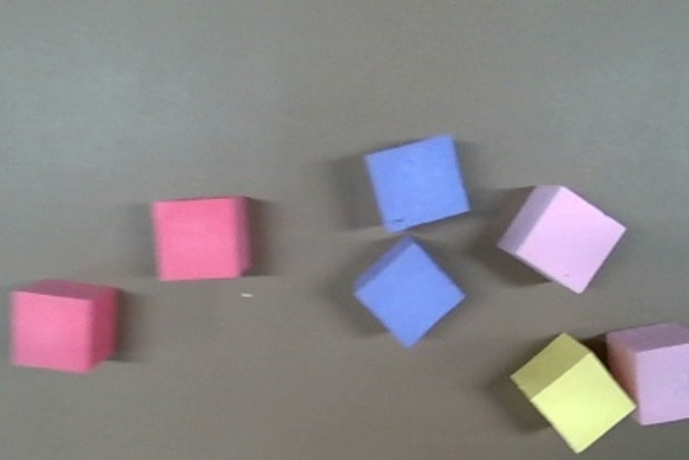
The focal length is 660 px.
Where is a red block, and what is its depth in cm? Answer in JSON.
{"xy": [63, 324], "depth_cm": 50.2}
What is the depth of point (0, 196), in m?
0.54
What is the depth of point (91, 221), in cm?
54.4
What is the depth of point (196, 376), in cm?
57.3
